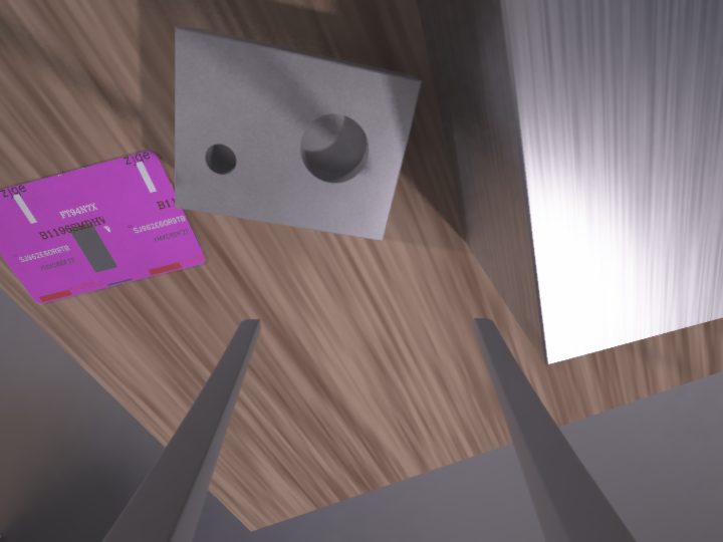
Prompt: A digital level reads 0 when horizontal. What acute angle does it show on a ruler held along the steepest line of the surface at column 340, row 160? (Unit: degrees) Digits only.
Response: 0

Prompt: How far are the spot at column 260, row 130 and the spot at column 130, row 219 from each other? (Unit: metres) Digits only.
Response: 0.083

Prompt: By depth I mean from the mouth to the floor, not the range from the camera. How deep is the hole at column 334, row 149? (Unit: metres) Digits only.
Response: 0.015

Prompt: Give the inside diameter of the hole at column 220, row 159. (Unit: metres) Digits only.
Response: 0.011

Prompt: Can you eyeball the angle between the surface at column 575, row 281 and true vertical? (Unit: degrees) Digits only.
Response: 90

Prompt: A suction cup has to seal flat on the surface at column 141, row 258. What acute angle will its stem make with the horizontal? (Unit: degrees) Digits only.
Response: 90

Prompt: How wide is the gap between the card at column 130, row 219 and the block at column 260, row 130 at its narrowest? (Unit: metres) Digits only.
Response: 0.010

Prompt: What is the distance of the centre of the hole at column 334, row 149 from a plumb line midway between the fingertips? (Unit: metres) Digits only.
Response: 0.039

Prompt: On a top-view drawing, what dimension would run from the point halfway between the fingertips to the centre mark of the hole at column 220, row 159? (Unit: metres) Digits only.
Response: 0.059

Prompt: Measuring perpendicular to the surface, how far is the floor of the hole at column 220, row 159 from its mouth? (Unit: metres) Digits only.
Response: 0.015

